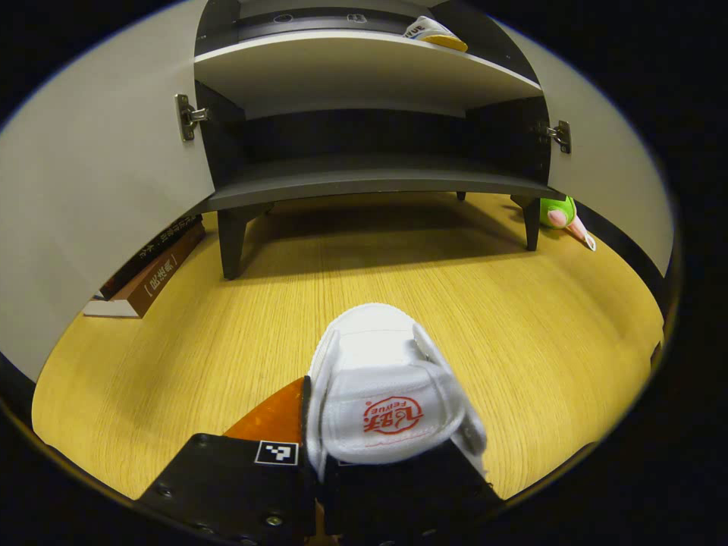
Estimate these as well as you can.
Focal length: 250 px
Query: Which is the far one, the spot at pixel (339, 155) or the wooden tabletop at (389, 280)?
Result: My answer is the spot at pixel (339, 155).
Query: Could you estimate how far the dark bottom shelf at (374, 178) is from the camera? Report lengths in inches. Roughly is fine.
Result: The depth is 8 inches.
Query: How far back from the lens is the white strap shoe at (385, 394)? Report lengths in inches. Roughly is fine.
Result: Maybe 4 inches.
Query: Pick the farther one: the spot at pixel (326, 247) or the spot at pixel (154, 138).
Result: The spot at pixel (326, 247) is the more distant one.
Query: I want to know how far the spot at pixel (223, 441) is from the camera. Report lengths in inches. Roughly is fine.
Result: Its depth is about 2 inches.
